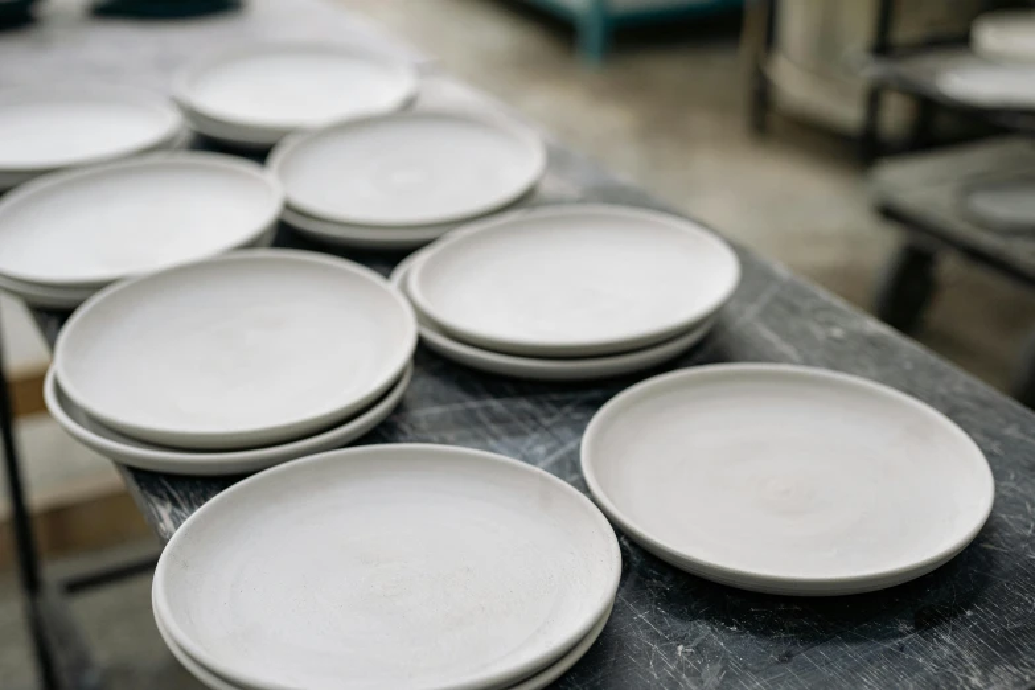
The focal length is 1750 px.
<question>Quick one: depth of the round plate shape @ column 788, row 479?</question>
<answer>1137 mm</answer>
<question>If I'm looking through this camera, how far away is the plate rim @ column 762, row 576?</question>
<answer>1018 mm</answer>
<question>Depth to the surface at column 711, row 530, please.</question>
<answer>1089 mm</answer>
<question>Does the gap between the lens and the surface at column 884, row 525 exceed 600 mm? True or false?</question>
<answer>True</answer>
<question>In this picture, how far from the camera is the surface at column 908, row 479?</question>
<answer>1131 mm</answer>
